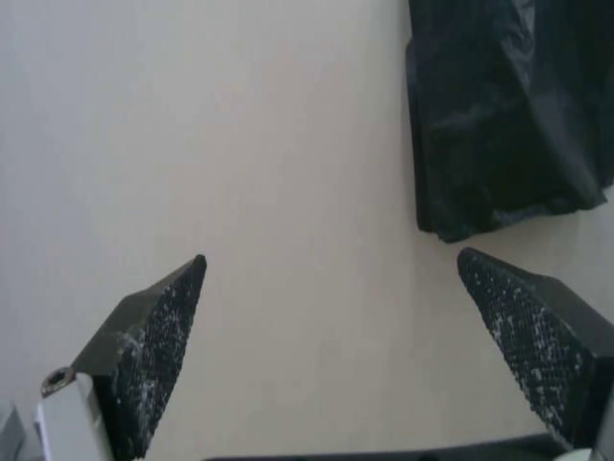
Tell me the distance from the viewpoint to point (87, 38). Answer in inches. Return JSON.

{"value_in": 17.3}

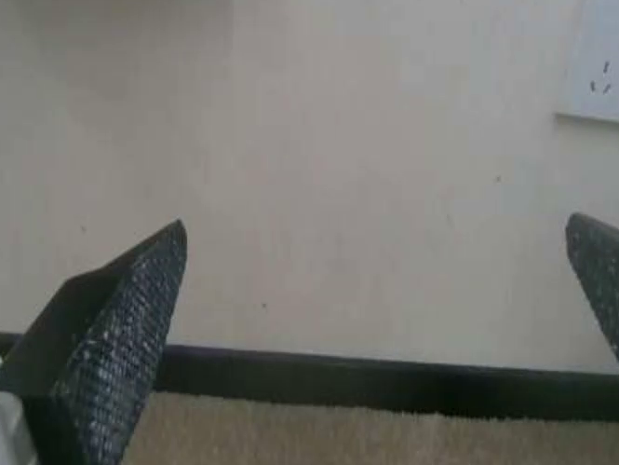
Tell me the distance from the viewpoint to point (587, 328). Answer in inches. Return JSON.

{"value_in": 20.0}

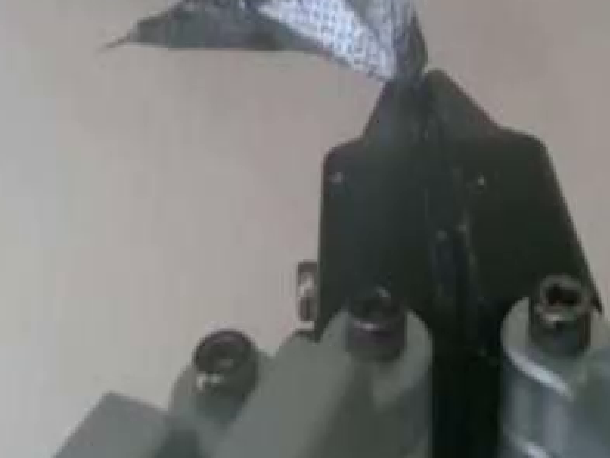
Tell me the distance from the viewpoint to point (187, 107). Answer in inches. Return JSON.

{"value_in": 16.7}

